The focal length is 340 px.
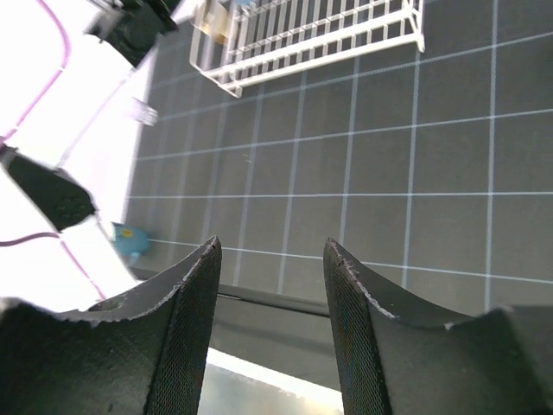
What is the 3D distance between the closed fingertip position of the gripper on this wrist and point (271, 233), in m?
0.490

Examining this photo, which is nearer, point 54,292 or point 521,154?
point 521,154

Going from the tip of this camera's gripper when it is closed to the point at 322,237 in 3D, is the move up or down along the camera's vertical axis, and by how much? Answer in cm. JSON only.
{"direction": "down", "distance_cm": 3.3}

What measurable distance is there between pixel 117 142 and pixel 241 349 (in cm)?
67.5

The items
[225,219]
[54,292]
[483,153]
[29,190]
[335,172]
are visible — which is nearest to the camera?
[29,190]

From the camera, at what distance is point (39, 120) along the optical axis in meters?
0.424

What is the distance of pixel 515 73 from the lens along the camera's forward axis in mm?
461

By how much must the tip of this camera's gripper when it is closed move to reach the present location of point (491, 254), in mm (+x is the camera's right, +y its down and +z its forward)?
(282, 44, 288)

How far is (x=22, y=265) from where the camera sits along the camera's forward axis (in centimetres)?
78.1

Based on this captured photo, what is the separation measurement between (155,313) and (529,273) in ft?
1.579

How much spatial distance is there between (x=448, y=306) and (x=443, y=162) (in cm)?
20.3

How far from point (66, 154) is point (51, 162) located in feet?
0.071

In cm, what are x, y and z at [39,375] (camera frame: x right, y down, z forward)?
(-2.8, 2.0, 4.0)

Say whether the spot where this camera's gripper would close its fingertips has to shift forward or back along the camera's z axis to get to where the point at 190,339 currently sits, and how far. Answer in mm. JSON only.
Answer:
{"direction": "back", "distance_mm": 55}

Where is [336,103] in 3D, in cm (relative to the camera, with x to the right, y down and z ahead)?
(10.6, -18.8, 61.2)

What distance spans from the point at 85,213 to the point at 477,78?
1.992ft

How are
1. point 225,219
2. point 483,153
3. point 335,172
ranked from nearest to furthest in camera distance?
point 483,153, point 335,172, point 225,219

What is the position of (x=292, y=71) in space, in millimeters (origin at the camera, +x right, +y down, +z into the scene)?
(30, -275, 683)

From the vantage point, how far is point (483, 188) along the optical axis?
1.498 ft

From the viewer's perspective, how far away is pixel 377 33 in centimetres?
58.7

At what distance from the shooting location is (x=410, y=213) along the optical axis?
0.504 m

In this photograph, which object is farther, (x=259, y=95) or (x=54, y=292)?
(x=54, y=292)

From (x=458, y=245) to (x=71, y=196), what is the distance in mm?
543

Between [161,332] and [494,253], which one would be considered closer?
[161,332]

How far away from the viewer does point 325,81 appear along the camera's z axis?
63.4cm

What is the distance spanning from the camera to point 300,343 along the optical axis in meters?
0.559

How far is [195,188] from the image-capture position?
778 mm
